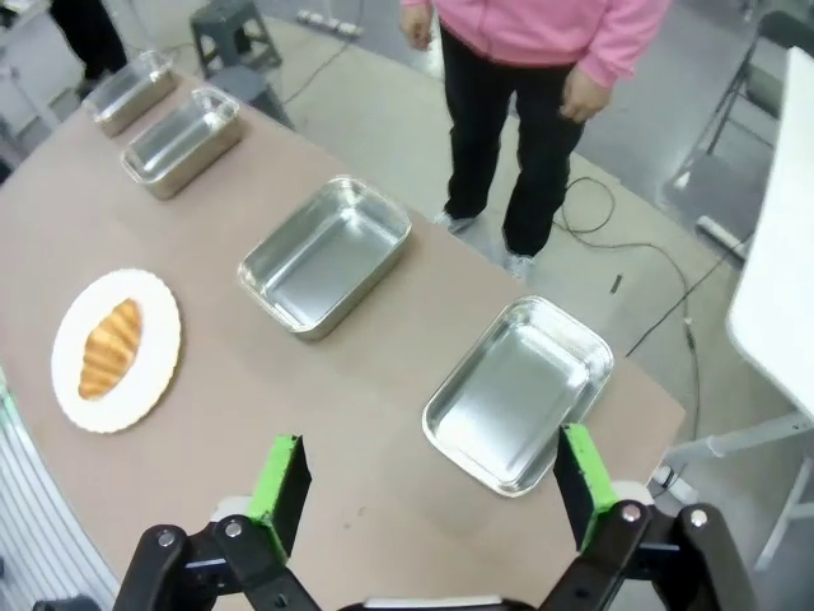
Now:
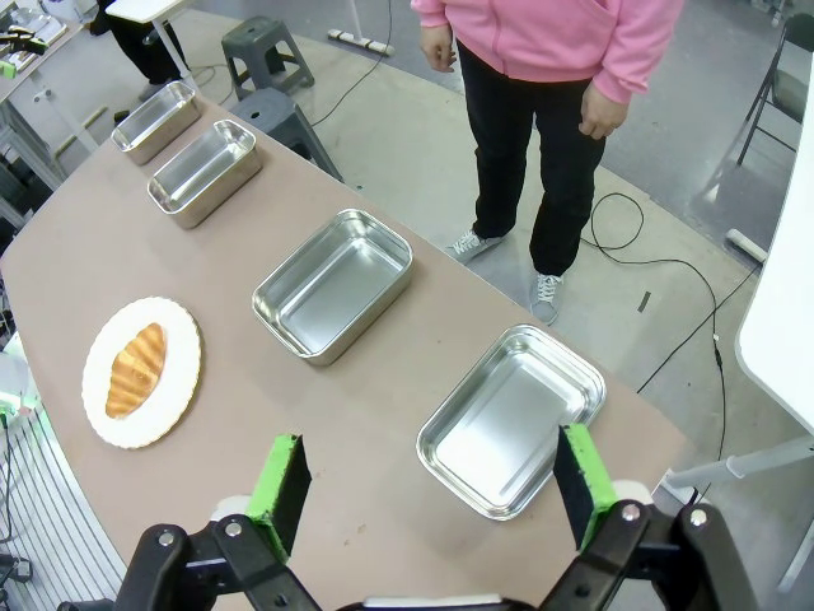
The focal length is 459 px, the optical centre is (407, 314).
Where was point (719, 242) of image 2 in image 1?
[690, 228]
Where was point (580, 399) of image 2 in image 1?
[582, 373]
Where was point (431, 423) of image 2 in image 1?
[436, 398]
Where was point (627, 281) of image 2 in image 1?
[599, 264]
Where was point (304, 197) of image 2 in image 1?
[289, 167]
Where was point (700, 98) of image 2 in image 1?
[671, 88]
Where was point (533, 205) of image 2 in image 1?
[507, 187]
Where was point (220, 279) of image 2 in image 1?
[200, 251]
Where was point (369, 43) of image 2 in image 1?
[339, 24]
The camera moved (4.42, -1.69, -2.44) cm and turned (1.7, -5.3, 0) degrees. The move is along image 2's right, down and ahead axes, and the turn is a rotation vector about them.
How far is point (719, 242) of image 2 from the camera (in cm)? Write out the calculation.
Same point in image 1: (690, 228)
Lens distortion: too large to triangulate
Depth by eye ~ 151.1 cm
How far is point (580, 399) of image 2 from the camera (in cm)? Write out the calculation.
Same point in image 1: (582, 373)
Lens distortion: too large to triangulate
Depth by eye ~ 47.8 cm
